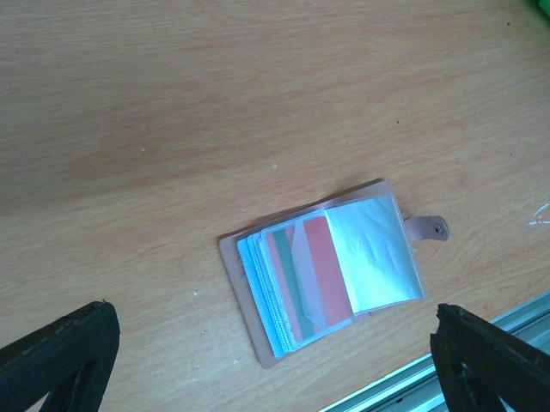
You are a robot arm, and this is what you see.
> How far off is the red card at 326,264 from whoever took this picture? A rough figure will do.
26cm
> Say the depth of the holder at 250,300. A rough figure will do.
25cm
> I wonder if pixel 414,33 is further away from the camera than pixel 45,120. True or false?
True
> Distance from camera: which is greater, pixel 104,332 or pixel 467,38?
Pixel 467,38
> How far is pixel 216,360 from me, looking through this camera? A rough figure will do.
25cm
